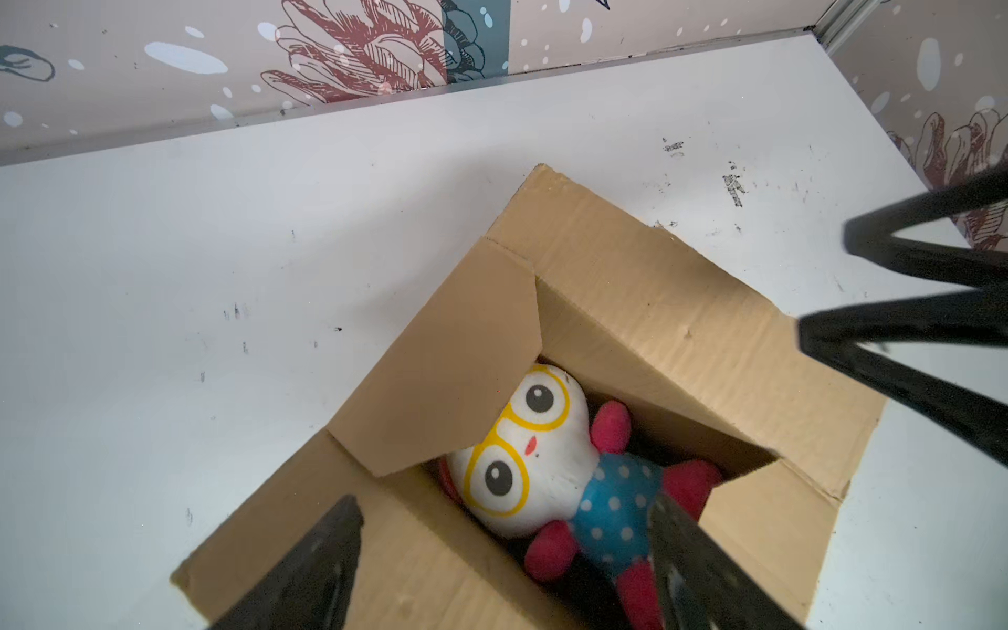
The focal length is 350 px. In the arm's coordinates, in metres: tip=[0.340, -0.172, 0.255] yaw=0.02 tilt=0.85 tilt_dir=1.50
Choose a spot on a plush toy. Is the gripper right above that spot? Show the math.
Plush toy: pixel (551, 478)
Where the gripper would land: (475, 478)
Error right in the image ≈ 0.051 m
Error up in the image ≈ 0.000 m
Image right, in the arm's axes = (cos(yaw), sin(yaw)) = (cos(0.02), sin(0.02)) = (1.000, 0.020)
Image up, in the arm's axes = (-sin(yaw), cos(yaw)) = (-0.020, 1.000)
Move = error right × image right + error up × image up = 0.051 × (1.000, 0.020) + 0.000 × (-0.020, 1.000) = (0.051, 0.001) m
Target = tip + move = (0.340, -0.172) + (0.051, 0.001) = (0.391, -0.171) m
Distance to move = √(0.051² + 0.001²) = 0.051 m
Lined up (within 0.02 m)? 0.051 ≥ 0.02, so no
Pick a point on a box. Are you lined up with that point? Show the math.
Box: pixel (579, 290)
Where the gripper would land: (475, 478)
Error right in the image ≈ 0.054 m
Error up in the image ≈ 0.096 m
Image right, in the arm's axes = (cos(yaw), sin(yaw)) = (cos(0.02), sin(0.02)) = (1.000, 0.020)
Image up, in the arm's axes = (-sin(yaw), cos(yaw)) = (-0.020, 1.000)
Move = error right × image right + error up × image up = 0.054 × (1.000, 0.020) + 0.096 × (-0.020, 1.000) = (0.052, 0.097) m
Target = tip + move = (0.340, -0.172) + (0.052, 0.097) = (0.392, -0.075) m
Distance to move = √(0.052² + 0.097²) = 0.110 m
Lined up (within 0.02 m)? 0.110 ≥ 0.02, so no
